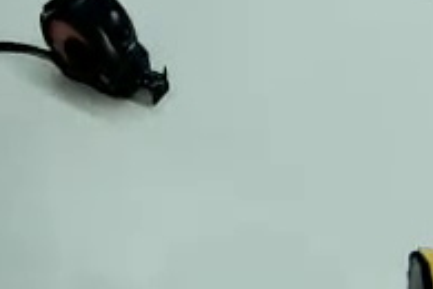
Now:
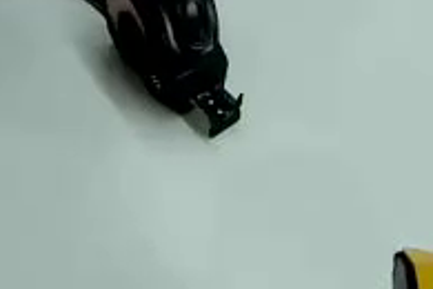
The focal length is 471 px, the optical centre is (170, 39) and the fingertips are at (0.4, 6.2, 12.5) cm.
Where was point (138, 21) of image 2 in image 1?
[82, 39]
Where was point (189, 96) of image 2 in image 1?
[132, 82]
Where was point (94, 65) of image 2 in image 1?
[51, 90]
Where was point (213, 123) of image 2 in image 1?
[153, 95]
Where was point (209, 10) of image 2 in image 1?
[126, 17]
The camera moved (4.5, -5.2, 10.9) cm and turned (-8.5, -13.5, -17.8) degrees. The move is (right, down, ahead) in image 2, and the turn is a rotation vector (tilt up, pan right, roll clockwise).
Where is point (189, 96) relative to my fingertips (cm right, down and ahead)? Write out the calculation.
Match in image 1: (132, 82)
Lens distortion: small
Corrected for the turn = (132, 82) rotated by (8.5, 13.5, 17.8) degrees = (241, 16)
Parallax in y = 16 - 96 = -80 px
Pixels from centre = 16 - 39 = -23 px
Depth = (focal length * move down - pixels from centre * move ahead) / parallax = (471 * (-5.2) - (-23) * 10.9) / (-80) = (-2449.2 - (-250.7)) / (-80) = -2198.5 / (-80) = 27.5 cm
Right of the camera = (x - centre x) * depth / focal length = (189 - 170) * 27.5 / 471 = 1.1 cm
Down from the camera = (y - centre y) * depth / focal length = (96 - 39) * 27.5 / 471 = 3.3 cm
Offset = (right, down, depth) - fingertips = (1.1, 3.3, 27.5) - (0.4, 6.2, 12.5) = (0.7, -2.9, 15.0) cm
Between the fingers? no
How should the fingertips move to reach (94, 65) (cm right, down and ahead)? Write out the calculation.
Match in image 1: (51, 90)
Lens distortion: small
Corrected for the turn = (51, 90) rotated by (8.5, 13.5, 17.8) degrees = (164, 0)
Parallax in x = 164 - 94 = 70 px
Pixels from centre = 164 - 170 = -6 px
Depth = (focal length * move right - pixels from centre * move ahead) / parallax = (471 * 4.5 - (-6) * 10.9) / 70 = (2119.5 - (-65.4)) / 70 = 2184.9 / 70 = 31.2 cm
Right of the camera = (x - centre x) * depth / focal length = (94 - 170) * 31.2 / 471 = -5.0 cm
Down from the camera = (y - centre y) * depth / focal length = (65 - 39) * 31.2 / 471 = 1.7 cm
Offset = (right, down, depth) - fingertips = (-5.0, 1.7, 31.2) - (0.4, 6.2, 12.5) = (-5.4, -4.5, 18.7) cm
Between the fingers? no
